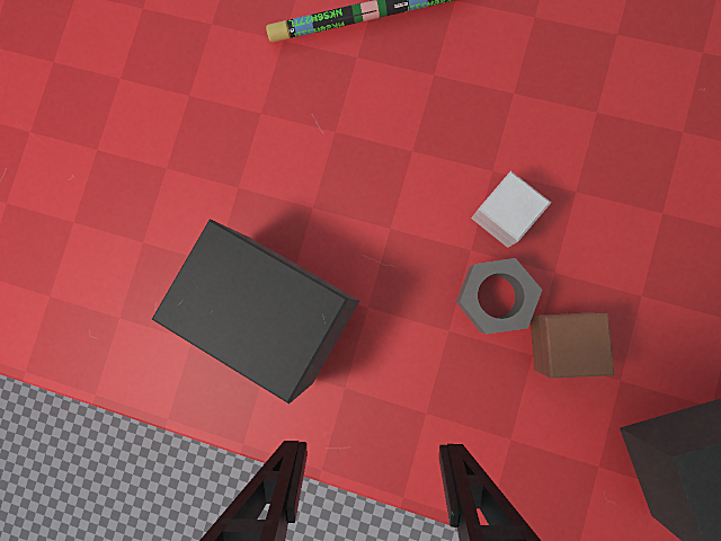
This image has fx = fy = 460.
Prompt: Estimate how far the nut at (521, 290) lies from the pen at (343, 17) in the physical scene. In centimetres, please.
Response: 19.6

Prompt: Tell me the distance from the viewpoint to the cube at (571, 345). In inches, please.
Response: 9.2

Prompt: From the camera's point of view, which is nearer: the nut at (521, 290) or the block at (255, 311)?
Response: block

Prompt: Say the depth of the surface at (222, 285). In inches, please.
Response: 8.7

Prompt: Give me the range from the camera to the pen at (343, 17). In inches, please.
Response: 11.1

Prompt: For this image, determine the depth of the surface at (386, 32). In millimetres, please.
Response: 288

